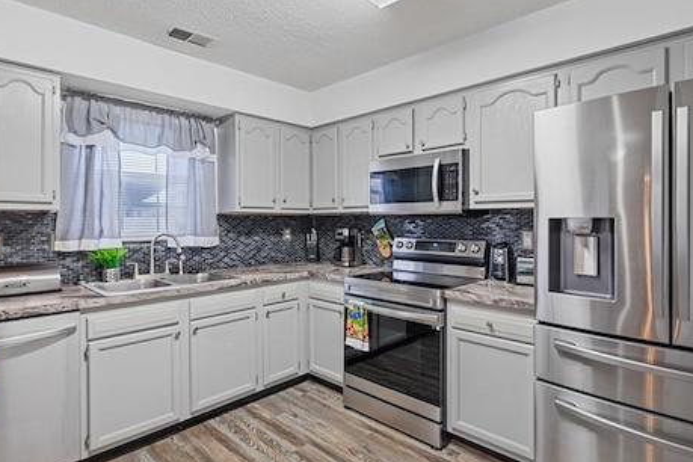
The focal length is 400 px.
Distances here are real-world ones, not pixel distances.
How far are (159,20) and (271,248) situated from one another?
212 centimetres

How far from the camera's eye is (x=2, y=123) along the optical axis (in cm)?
212

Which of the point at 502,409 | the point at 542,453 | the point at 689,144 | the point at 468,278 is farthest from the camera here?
the point at 468,278

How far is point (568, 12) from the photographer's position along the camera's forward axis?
218 cm

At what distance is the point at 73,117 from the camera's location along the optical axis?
2623 mm

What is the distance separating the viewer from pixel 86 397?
2208 mm

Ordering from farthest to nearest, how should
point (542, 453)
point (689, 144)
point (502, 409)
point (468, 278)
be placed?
point (468, 278) > point (502, 409) > point (542, 453) > point (689, 144)

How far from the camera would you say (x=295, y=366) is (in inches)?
130

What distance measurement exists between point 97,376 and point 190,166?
169 cm

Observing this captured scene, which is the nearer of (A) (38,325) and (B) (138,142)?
(A) (38,325)

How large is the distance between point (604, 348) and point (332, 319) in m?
1.92

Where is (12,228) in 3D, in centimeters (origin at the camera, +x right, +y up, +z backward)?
(-202, 2, -243)

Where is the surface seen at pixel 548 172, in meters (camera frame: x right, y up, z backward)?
(0.89, 0.26, -1.76)

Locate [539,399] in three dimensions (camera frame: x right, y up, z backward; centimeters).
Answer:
(85, -74, -183)

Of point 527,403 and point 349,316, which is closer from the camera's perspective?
point 527,403

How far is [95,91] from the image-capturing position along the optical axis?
2.69m

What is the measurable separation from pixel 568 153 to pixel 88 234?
2863 millimetres

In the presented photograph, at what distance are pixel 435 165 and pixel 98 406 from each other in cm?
244

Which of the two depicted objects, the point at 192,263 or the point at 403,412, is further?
the point at 192,263

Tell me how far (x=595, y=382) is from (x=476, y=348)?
28.0 inches

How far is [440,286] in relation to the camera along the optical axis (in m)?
2.55

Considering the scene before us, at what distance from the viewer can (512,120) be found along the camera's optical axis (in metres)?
2.44

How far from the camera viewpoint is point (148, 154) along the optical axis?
3077 mm
